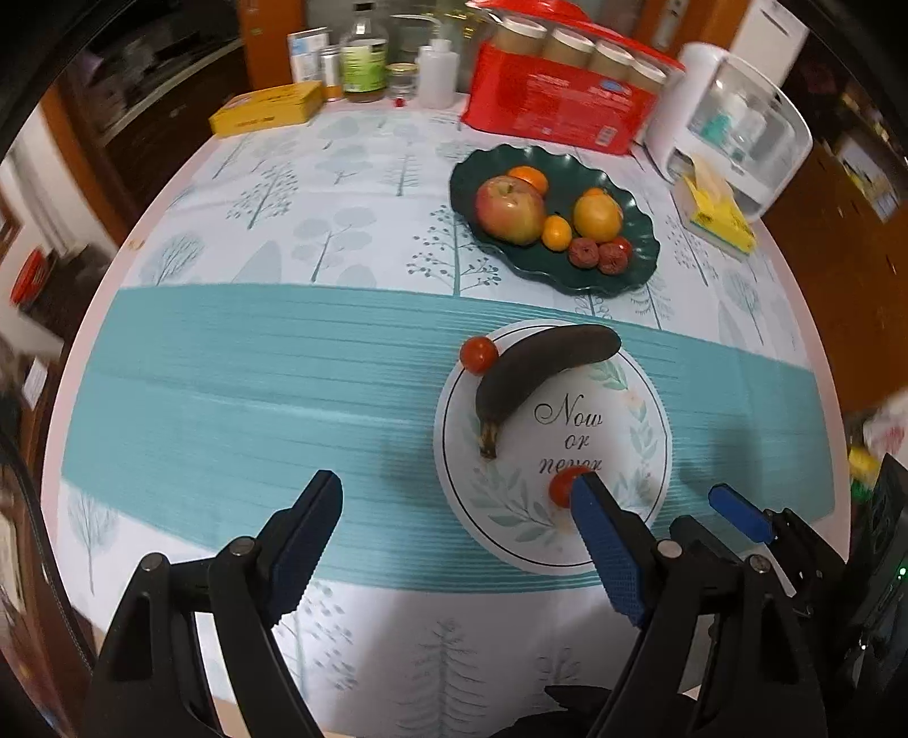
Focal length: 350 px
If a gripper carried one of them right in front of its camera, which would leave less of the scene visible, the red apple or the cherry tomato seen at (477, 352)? The red apple.
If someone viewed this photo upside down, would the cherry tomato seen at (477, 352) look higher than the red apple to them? Yes.
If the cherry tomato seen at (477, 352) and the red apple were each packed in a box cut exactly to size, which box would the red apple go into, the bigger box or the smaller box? The bigger box.
